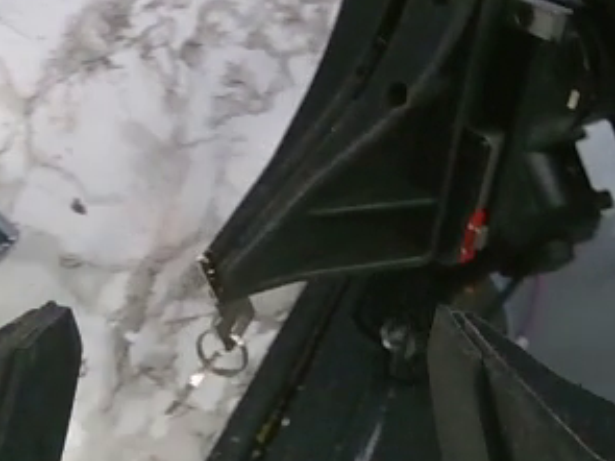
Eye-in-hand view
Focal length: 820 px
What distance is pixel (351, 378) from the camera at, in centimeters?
Its depth is about 53.2 centimeters.
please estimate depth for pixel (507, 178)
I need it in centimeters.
27.9 centimeters or so.
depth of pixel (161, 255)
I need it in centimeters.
47.0 centimeters, roughly.
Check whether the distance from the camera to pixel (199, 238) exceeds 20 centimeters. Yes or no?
yes
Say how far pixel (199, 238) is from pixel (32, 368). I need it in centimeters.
That's roughly 37.3 centimeters.
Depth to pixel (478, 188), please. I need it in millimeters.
Roughly 272 millimeters from the viewpoint.
